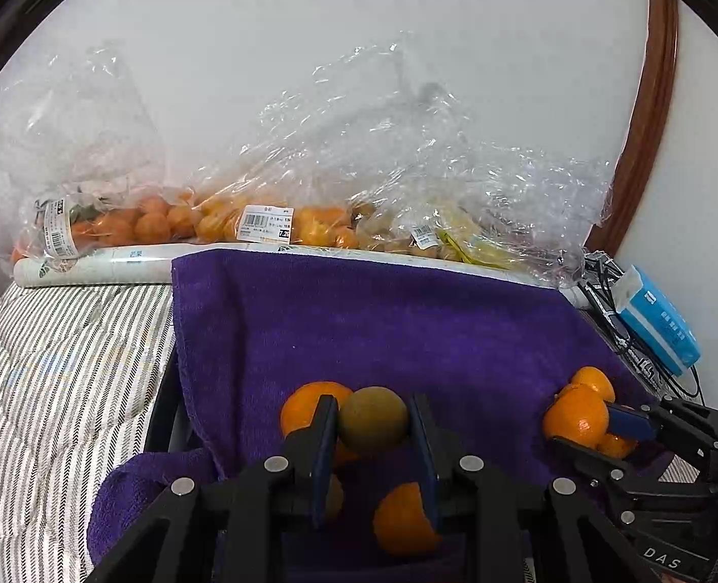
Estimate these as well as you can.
> Of the point at 213,270 and the point at 230,216, which sits deeper in the scene?
the point at 230,216
> The point at 439,286 — depth (cm)? Roughly is fine.
25 cm
> How far away from the viewer does the point at 391,197 sit (cm)? Roughly is fine.
32 cm
> Camera distance of the point at 540,136 (cm)? Roughly is fine.
39 cm
> In this picture, how far from the camera is the point at 394,210 (cm)? Roughly is fine.
31 cm
> What depth does the camera see the point at 227,497 at (cm)? Roughly is fine.
6 cm
